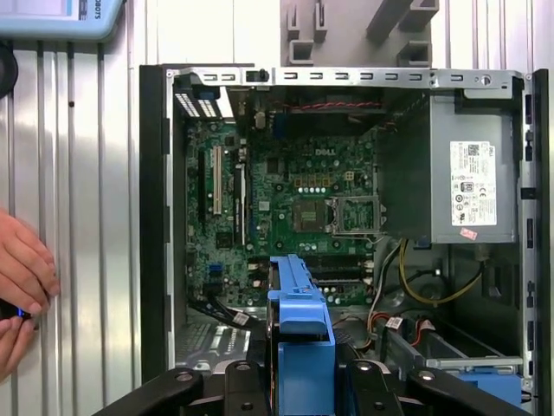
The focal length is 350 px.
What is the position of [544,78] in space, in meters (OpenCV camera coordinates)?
(0.240, -0.119, 0.303)

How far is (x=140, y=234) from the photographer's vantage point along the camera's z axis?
0.941 ft

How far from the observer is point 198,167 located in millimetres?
440

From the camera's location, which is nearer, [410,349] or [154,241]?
[154,241]

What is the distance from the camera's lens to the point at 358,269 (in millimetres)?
447

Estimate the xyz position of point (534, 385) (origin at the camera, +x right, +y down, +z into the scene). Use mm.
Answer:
(233, 155, 305)

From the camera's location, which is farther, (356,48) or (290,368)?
(356,48)

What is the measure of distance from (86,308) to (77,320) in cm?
2.1

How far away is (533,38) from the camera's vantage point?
483 millimetres

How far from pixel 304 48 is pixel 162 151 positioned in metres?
0.25

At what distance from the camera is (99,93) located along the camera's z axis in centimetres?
46.2

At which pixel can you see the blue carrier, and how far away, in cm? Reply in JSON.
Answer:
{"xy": [302, 329], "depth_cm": 12.9}

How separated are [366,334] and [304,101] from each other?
0.30m

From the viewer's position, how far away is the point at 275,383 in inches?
5.05

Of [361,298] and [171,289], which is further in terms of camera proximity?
[361,298]

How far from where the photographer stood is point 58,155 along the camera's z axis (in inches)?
18.12

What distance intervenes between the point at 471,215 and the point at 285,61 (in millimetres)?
298

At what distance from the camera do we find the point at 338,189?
452mm
